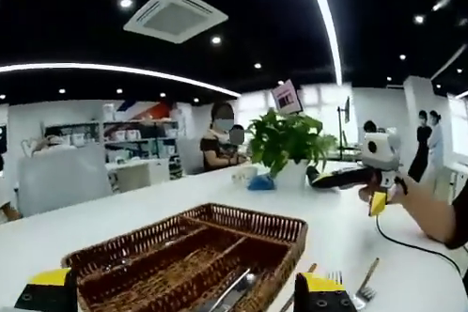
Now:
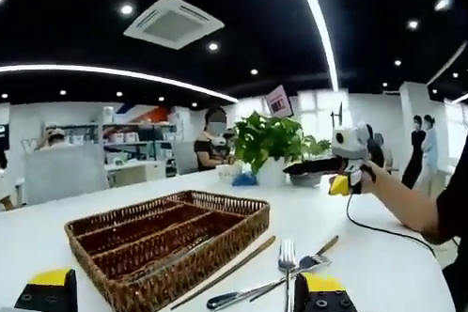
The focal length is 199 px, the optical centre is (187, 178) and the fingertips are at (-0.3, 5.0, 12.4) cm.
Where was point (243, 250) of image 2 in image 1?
[285, 285]
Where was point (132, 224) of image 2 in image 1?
[146, 258]
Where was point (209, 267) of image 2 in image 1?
out of view
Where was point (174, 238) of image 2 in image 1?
[204, 278]
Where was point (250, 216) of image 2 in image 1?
[293, 245]
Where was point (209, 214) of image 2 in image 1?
[242, 242]
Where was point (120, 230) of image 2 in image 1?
[132, 268]
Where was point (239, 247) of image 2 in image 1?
[281, 284]
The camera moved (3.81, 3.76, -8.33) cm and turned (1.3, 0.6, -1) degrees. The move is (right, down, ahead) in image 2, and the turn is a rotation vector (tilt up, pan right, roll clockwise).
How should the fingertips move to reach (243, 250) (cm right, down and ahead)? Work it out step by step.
Same point in image 1: (285, 285)
Lens distortion: too large to triangulate
Estimated depth ≈ 30.7 cm
Right of the camera ≈ 9.4 cm
Down from the camera ≈ 12.1 cm
From the fingertips = (right, down, depth) − fingertips = (9.4, 12.1, 30.7) − (-0.3, 5.0, 12.4) = (9.7, 7.1, 18.3) cm
Would closing now pinch that exact spot? no
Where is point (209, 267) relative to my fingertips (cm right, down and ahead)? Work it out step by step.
Same point in image 1: out of view, so can't triangulate
Estimated depth ≈ 24.2 cm
Right of the camera ≈ 2.8 cm
Down from the camera ≈ 11.7 cm
From the fingertips = (right, down, depth) − fingertips = (2.8, 11.7, 24.2) − (-0.3, 5.0, 12.4) = (3.1, 6.7, 11.8) cm
Would closing now pinch that exact spot? no
